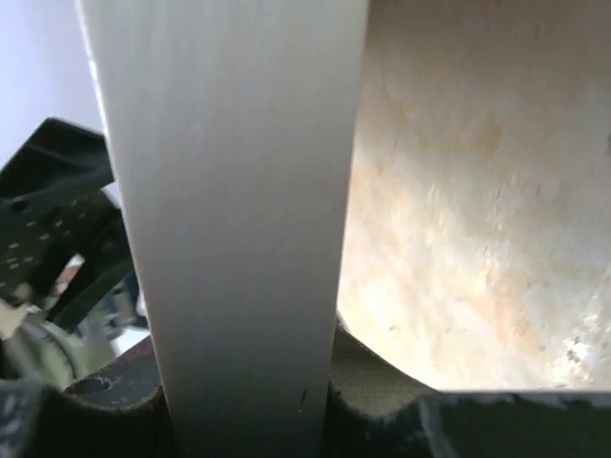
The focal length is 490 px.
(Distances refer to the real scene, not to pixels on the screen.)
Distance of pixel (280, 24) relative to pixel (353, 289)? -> Approximately 39.1 centimeters.
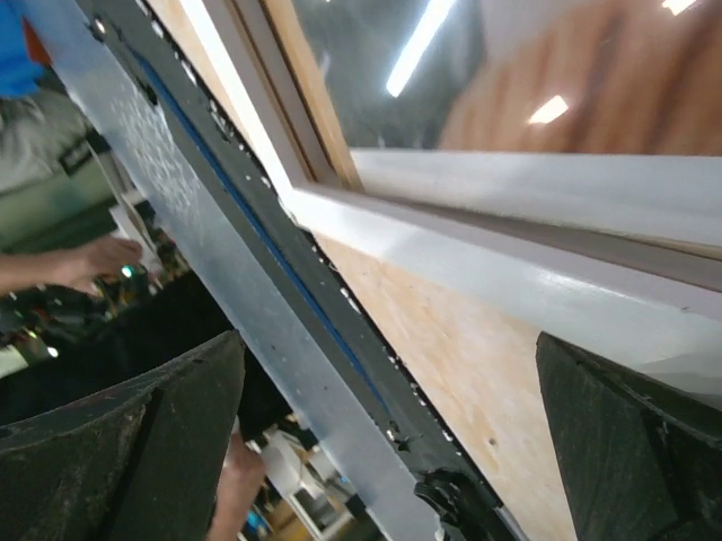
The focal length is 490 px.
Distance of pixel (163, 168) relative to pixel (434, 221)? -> Approximately 41.8 centimeters.
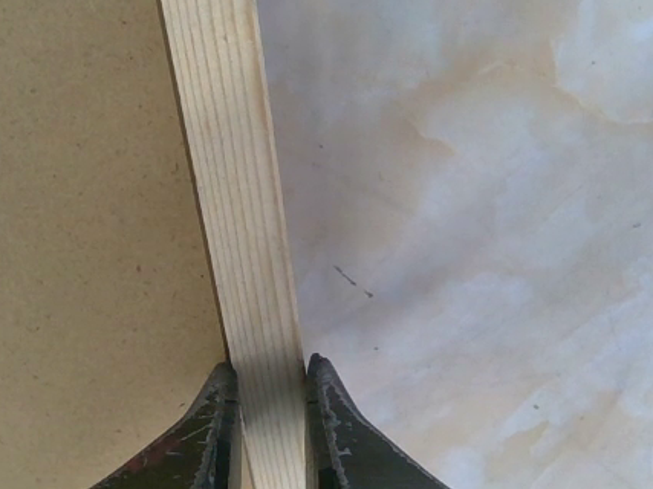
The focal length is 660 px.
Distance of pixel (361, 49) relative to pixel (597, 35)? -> Approximately 4.9 centimeters.
